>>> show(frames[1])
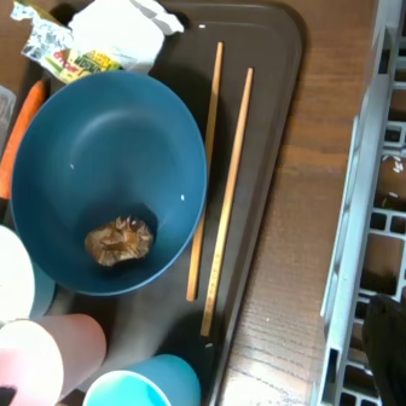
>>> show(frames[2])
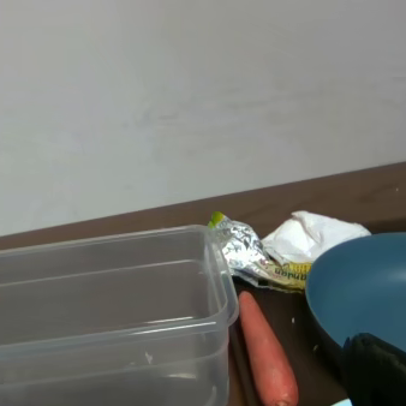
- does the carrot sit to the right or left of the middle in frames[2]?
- Right
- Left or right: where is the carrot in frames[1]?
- Left
